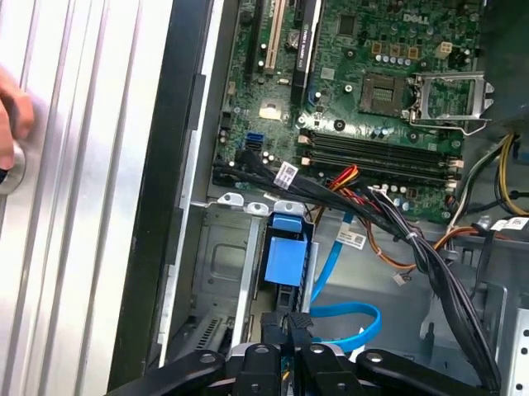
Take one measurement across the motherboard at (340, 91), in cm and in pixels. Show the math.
True size ≈ 24.6 cm
Edge pixels: (229, 72), (479, 115)
Size in pixels = √((479 - 229)² + (115 - 72)²) = 254 px
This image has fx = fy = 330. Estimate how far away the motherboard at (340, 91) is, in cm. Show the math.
Distance = focal length · true size / size in pixels = 330 · 24.6 / 254 = 32.0 cm
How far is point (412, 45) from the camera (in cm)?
33.2
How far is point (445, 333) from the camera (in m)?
0.281
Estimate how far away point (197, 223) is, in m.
0.326
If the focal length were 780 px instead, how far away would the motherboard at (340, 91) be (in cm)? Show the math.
Distance = focal length · true size / size in pixels = 780 · 24.6 / 254 = 75.5 cm
